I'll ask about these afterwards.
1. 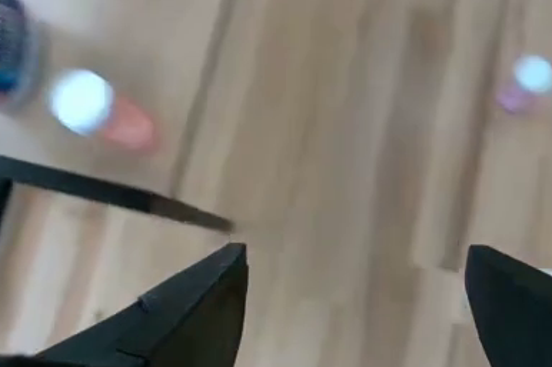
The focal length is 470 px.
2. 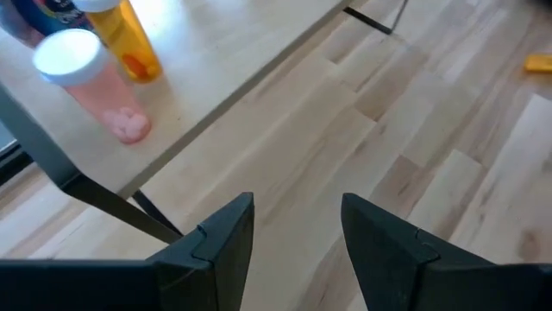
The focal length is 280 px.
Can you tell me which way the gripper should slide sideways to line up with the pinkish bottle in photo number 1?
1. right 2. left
1
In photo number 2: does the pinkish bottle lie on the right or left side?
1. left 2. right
1
